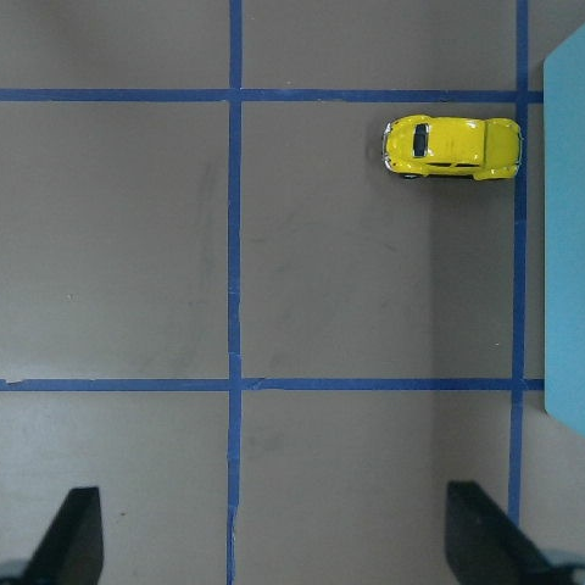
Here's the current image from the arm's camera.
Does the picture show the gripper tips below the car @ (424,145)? Yes.
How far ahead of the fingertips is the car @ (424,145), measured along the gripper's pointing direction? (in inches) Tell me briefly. Approx. 11.6in.
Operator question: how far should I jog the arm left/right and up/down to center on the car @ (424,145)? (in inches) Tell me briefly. Shift 5.5in right and 5.5in up.
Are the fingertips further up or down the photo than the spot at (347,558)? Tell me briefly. In the photo, the fingertips appear further up.
